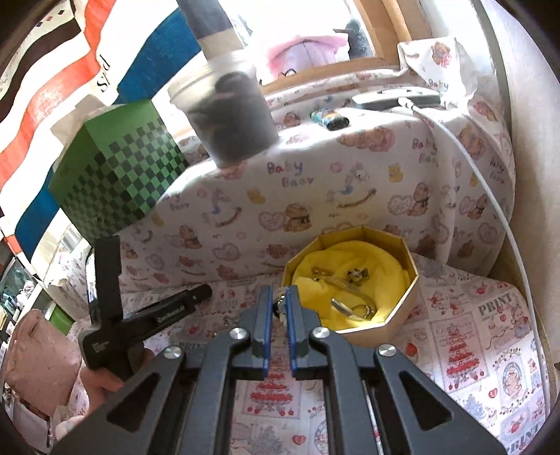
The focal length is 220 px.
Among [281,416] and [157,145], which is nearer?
[281,416]

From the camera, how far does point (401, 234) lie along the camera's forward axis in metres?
0.212

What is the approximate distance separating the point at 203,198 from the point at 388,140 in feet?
0.600

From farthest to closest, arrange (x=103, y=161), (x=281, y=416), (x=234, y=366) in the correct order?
(x=103, y=161)
(x=281, y=416)
(x=234, y=366)

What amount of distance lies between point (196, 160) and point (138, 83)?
0.505ft

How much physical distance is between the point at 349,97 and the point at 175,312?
11.90 inches

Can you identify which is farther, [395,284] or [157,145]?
[157,145]

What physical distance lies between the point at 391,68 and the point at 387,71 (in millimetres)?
24

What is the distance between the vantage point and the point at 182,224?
0.762 ft

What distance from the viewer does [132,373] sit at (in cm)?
11.6

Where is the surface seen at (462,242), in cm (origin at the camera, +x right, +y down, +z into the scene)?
(24.3, 0.8, 20.5)

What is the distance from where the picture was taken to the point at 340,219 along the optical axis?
8.24 inches

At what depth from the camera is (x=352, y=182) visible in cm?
17.3

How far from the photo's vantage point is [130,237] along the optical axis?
255mm

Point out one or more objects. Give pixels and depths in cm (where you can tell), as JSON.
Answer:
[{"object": "yellow cloth", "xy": [354, 277], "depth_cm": 19.4}, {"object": "small metal trinket", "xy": [279, 303]}, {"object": "gold box", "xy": [382, 326], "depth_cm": 12.2}, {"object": "printed sheet", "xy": [466, 350]}, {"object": "teddy-bear cushion", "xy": [315, 196], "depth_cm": 18.9}]

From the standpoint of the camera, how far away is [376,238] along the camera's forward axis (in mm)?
203

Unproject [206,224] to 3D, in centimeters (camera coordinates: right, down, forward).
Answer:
(-8.1, -1.3, 22.9)

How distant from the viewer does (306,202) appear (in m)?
0.196
